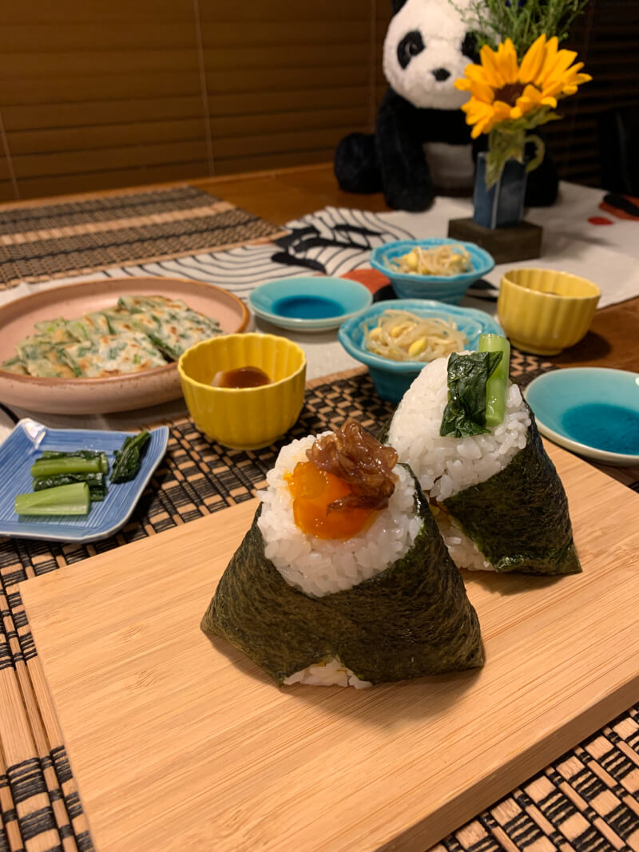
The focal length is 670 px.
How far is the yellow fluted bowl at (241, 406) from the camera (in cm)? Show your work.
Edges: (181, 386), (305, 386)
Actual size ≈ 7.1 cm
Apparent size = 305 - 181 = 124 px
Depth = focal length * actual size / apparent size = 670 * 7.1 / 124 = 38.4 cm
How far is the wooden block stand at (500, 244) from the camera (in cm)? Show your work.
Edges: (448, 236), (542, 240)
Actual size ≈ 9.2 cm
Apparent size = sqrt((542 - 448)^2 + (240 - 236)^2) = 94 px
Depth = focal length * actual size / apparent size = 670 * 9.2 / 94 = 65.6 cm
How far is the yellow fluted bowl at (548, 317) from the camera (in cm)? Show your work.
Edges: (497, 306), (598, 306)
Actual size ≈ 7.1 cm
Apparent size = 598 - 497 = 101 px
Depth = focal length * actual size / apparent size = 670 * 7.1 / 101 = 47.1 cm
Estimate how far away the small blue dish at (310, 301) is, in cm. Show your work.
Edges: (248, 304), (371, 304)
Actual size ≈ 10.1 cm
Apparent size = 371 - 248 = 123 px
Depth = focal length * actual size / apparent size = 670 * 10.1 / 123 = 55.0 cm
